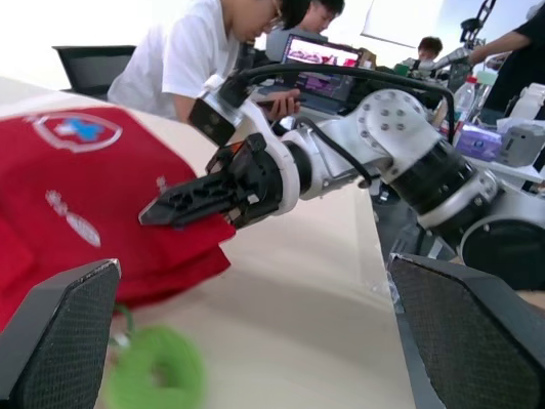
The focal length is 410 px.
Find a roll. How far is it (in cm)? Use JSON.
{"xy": [154, 380], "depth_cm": 24.2}
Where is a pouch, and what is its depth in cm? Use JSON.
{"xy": [63, 205], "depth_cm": 28.4}
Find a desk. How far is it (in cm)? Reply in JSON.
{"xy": [304, 282], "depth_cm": 36.8}
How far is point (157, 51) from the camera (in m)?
1.004
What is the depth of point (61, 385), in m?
0.068
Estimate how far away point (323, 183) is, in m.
0.333
